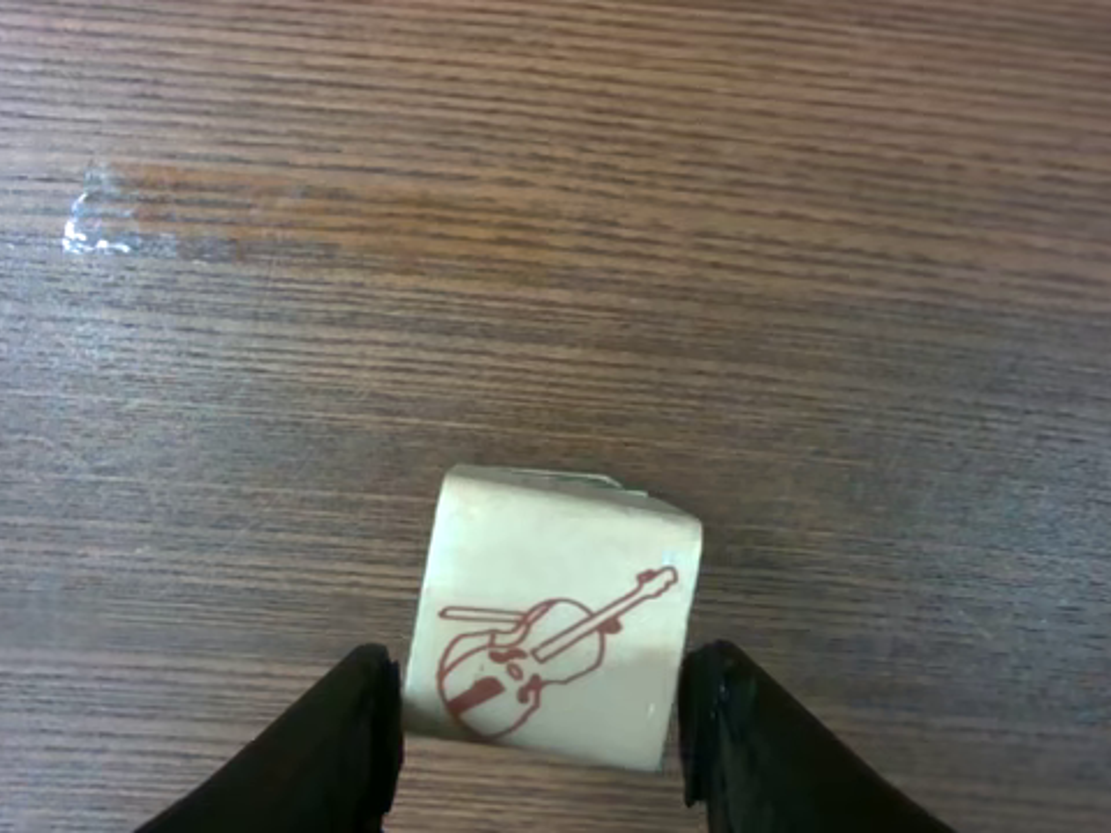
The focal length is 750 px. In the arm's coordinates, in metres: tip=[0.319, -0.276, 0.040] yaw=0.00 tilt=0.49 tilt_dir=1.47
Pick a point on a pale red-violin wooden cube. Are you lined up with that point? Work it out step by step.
Pale red-violin wooden cube: at (552, 623)
Spot straight below the gripper: (544, 684)
Error right in the picture: about 0.000 m
Error up in the picture: about 0.010 m
Picture right, in the arm's axes = (cos(yaw), sin(yaw)) = (cos(0.00), sin(0.00)) = (1.000, 0.000)
Picture up, in the arm's axes = (-sin(yaw), cos(yaw)) = (0.000, 1.000)
Move = error right * picture right + error up * picture up = 0.000 * (1.000, 0.000) + 0.010 * (0.000, 1.000) = (0.000, 0.010) m
Target = tip + move = (0.319, -0.276) + (0.000, 0.010) = (0.319, -0.266) m
Length of the move = sqrt(0.000^2 + 0.010^2) = 0.010 m
Lined up (within 0.02 m)? 0.010 < 0.02, so yes
